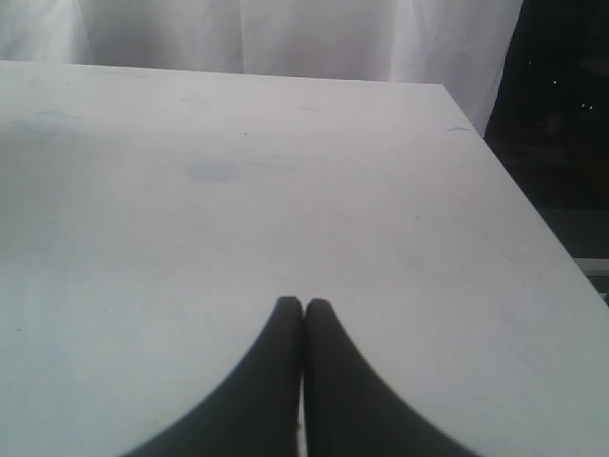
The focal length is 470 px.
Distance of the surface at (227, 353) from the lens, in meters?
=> Estimated at 0.295 meters.
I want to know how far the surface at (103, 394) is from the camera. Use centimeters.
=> Its depth is about 27.0 centimeters.
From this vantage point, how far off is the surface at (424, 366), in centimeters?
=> Roughly 29.4 centimeters.
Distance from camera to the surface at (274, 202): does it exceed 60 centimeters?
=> no
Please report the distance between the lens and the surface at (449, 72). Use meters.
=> Looks like 0.766 meters.
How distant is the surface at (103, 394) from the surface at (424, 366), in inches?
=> 7.5 inches
